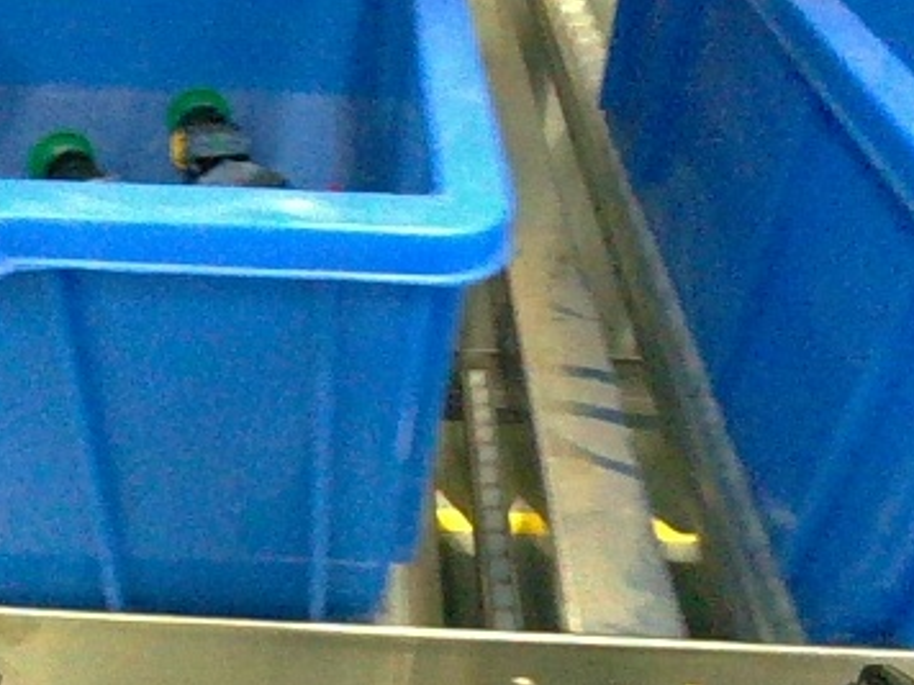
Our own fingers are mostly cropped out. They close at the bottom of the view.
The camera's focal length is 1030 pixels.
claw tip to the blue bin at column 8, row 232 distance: 0.160 m
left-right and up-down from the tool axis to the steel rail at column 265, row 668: 0.022 m to the left, then 0.131 m down
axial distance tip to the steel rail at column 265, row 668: 0.150 m
